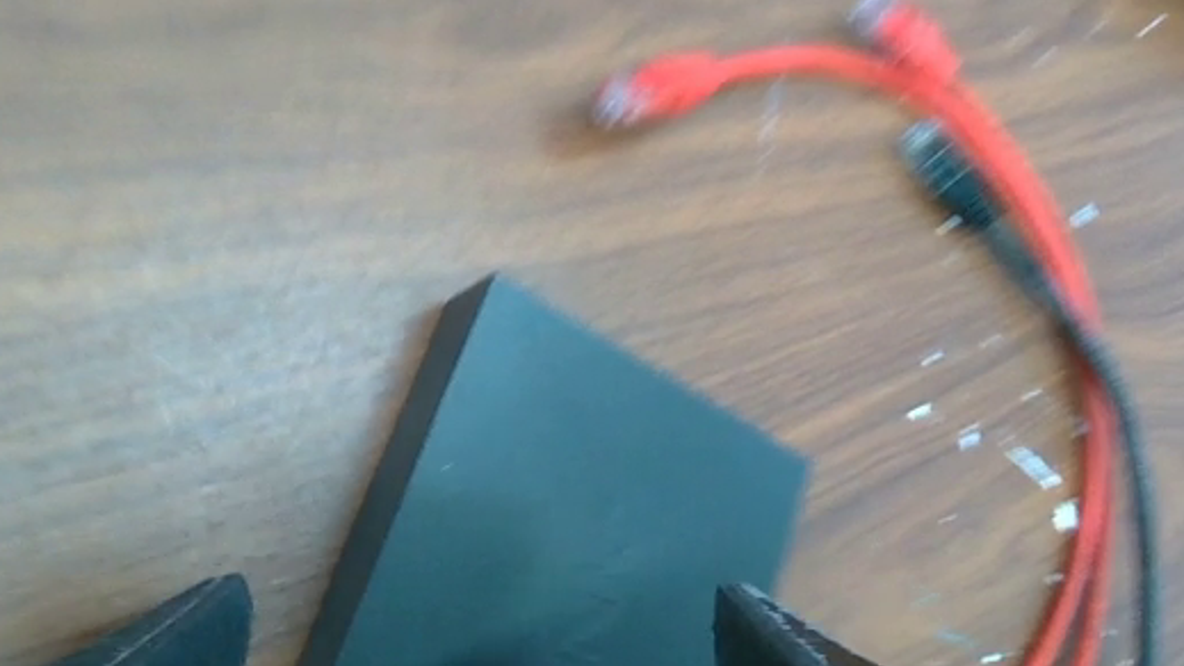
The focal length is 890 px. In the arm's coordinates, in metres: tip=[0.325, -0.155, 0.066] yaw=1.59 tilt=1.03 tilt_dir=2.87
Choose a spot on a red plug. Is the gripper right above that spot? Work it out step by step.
Red plug: at (674, 83)
Spot straight below the gripper: (414, 593)
Error right in the image: about 0.066 m
Error up in the image: about 0.127 m
Image right, in the arm's axes = (cos(yaw), sin(yaw)) = (cos(1.59), sin(1.59)) = (-0.019, 1.000)
Image up, in the arm's axes = (-sin(yaw), cos(yaw)) = (-1.000, -0.019)
Move = error right * image right + error up * image up = 0.066 * (-0.019, 1.000) + 0.127 * (-1.000, -0.019) = (-0.128, 0.064) m
Goal = tip + move = (0.325, -0.155) + (-0.128, 0.064) = (0.197, -0.091) m
Length of the move = sqrt((-0.128)^2 + 0.064^2) = 0.143 m
Lined up (within 0.02 m)? 0.143 >= 0.02, so no
